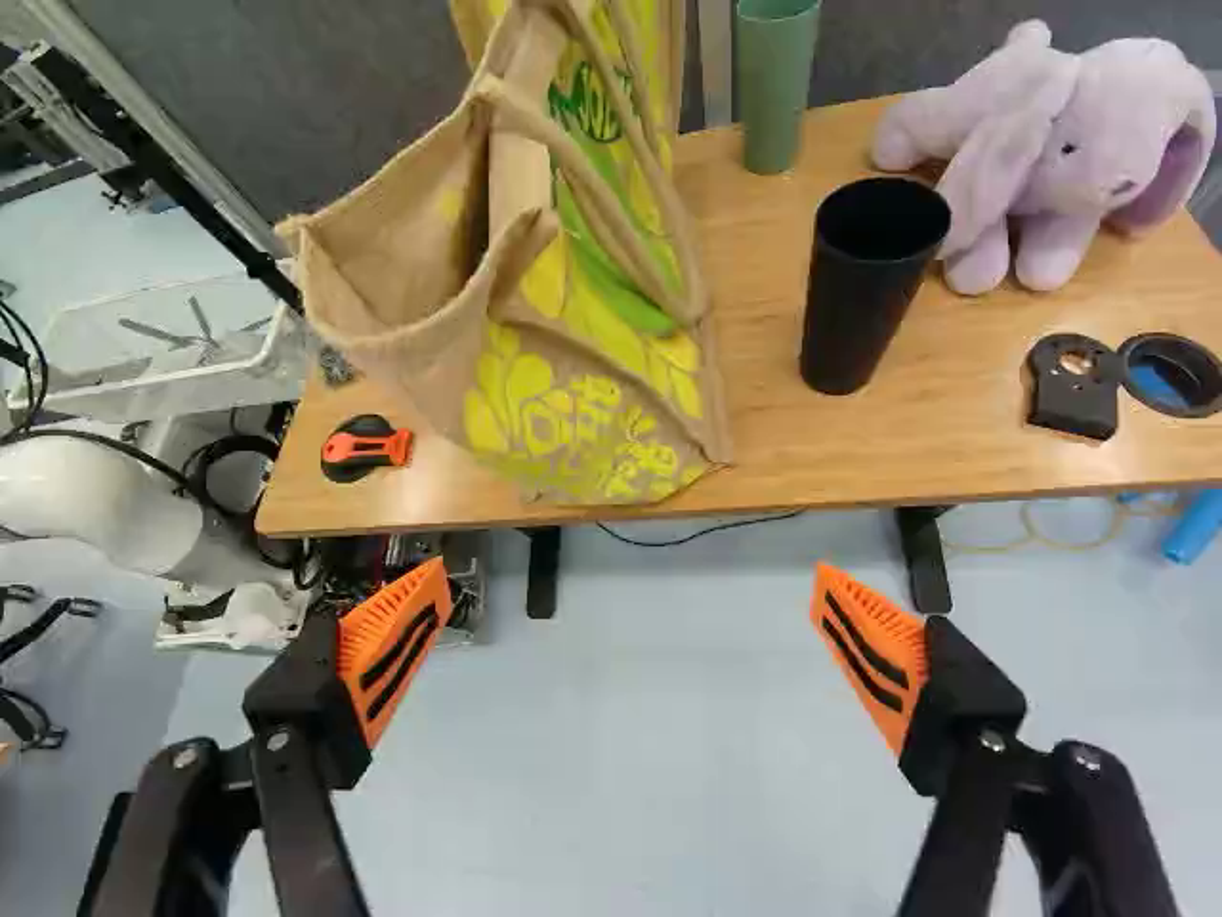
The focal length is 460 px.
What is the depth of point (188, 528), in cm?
61.5
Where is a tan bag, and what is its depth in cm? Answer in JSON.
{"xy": [592, 373], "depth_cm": 30.8}
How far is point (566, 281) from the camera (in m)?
0.301
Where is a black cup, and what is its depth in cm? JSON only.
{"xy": [869, 287], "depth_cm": 31.7}
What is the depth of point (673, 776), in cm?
85.8
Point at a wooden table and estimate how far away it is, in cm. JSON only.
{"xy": [802, 449], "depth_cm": 42.8}
